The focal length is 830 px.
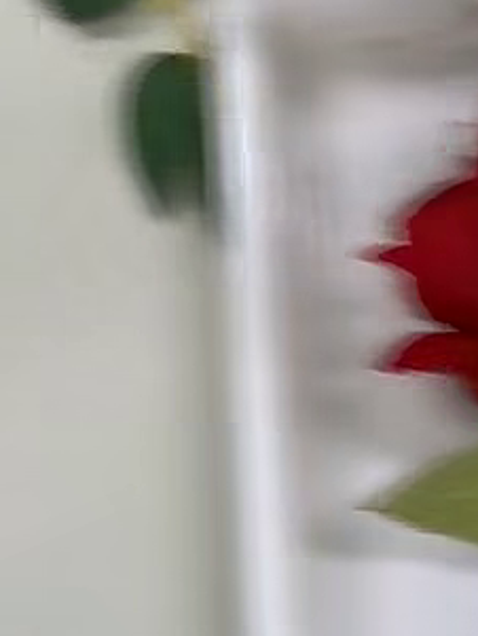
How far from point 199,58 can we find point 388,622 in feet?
0.639

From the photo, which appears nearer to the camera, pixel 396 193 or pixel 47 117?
pixel 396 193

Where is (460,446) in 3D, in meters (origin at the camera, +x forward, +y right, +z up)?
(0.250, 0.067, -0.039)

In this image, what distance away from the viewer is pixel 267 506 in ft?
0.745

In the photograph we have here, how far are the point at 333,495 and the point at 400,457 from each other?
25mm

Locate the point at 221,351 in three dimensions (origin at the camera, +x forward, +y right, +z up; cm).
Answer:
(27.8, -0.6, -1.1)

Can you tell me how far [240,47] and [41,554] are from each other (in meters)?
0.180

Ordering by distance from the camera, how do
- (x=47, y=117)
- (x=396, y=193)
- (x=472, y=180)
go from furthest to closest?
1. (x=47, y=117)
2. (x=396, y=193)
3. (x=472, y=180)

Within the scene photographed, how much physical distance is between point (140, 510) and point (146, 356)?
5.1 cm

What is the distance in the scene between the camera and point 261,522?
0.742 ft

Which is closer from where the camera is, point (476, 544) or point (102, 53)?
point (476, 544)

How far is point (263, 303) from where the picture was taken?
230 mm

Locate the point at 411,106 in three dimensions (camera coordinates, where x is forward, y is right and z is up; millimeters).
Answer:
(263, 55, 68)

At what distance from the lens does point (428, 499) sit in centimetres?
23.1

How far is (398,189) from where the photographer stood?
0.860 ft

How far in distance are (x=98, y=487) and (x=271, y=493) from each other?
0.268 ft

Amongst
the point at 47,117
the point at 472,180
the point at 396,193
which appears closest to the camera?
the point at 472,180

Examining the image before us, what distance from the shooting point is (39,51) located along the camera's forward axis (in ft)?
1.019

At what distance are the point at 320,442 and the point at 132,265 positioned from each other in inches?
3.51

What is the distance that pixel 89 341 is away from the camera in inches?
11.48

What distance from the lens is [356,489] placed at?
25.9cm

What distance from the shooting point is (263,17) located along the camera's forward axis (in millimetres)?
240
